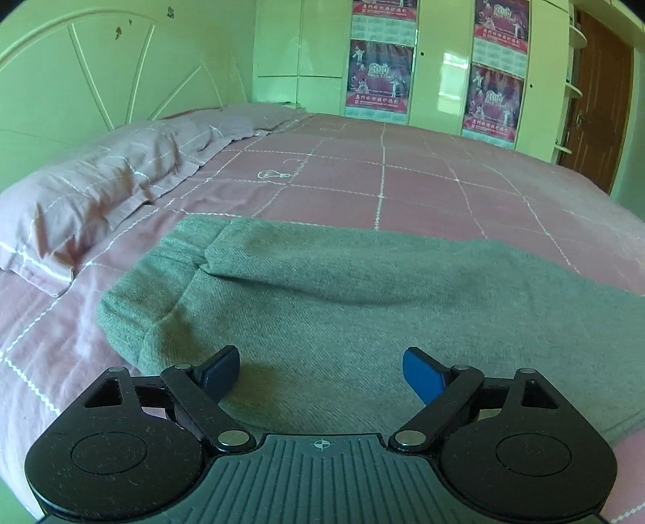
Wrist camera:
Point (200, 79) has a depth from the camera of 106.2 centimetres.
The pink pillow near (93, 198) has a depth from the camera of 31.7 centimetres.
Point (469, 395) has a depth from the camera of 7.7 centimetres.
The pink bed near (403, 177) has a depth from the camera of 52.1 centimetres.
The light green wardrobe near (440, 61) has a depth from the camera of 142.0 centimetres.
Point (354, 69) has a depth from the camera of 156.4 centimetres.
